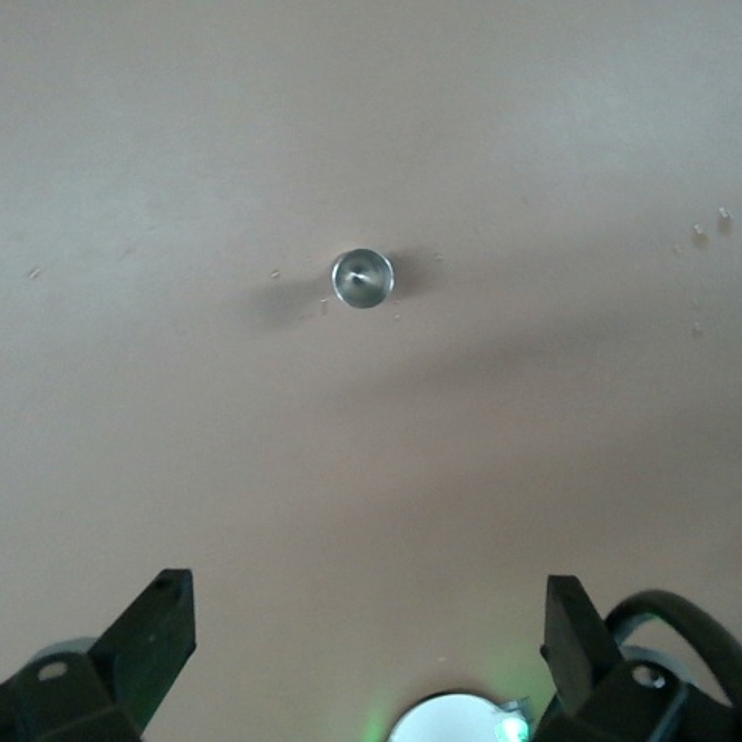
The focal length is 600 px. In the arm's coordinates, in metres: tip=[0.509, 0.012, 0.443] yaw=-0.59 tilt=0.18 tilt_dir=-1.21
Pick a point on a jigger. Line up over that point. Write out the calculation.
Jigger: at (364, 277)
Going straight down, the gripper lands at: (333, 356)
Error right in the image ≈ 0.030 m
Error up in the image ≈ 0.080 m
Image right, in the arm's axes = (cos(yaw), sin(yaw)) = (cos(-0.59), sin(-0.59)) = (0.831, -0.556)
Image up, in the arm's axes = (-sin(yaw), cos(yaw)) = (0.556, 0.831)
Move = error right · image right + error up · image up = 0.030 · (0.831, -0.556) + 0.080 · (0.556, 0.831) = (0.069, 0.050) m
Target = tip + move = (0.509, 0.012) + (0.069, 0.050) = (0.578, 0.062) m
Distance to move = √(0.069² + 0.050²) = 0.085 m
Lined up already (within 0.02 m)? 0.085 ≥ 0.02, so no
